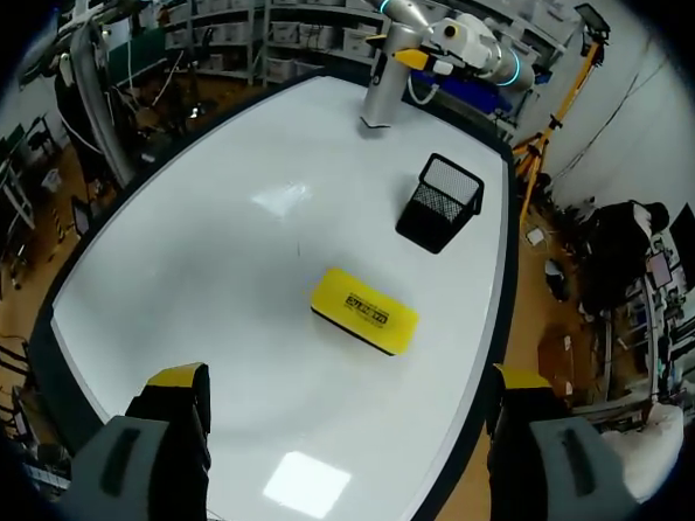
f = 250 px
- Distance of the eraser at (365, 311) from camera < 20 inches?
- Yes
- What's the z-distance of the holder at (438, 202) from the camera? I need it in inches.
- Approx. 10.1 inches
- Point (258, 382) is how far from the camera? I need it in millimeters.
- Approx. 215 millimeters
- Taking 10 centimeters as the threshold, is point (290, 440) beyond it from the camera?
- Yes
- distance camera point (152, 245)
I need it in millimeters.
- Approx. 259 millimeters
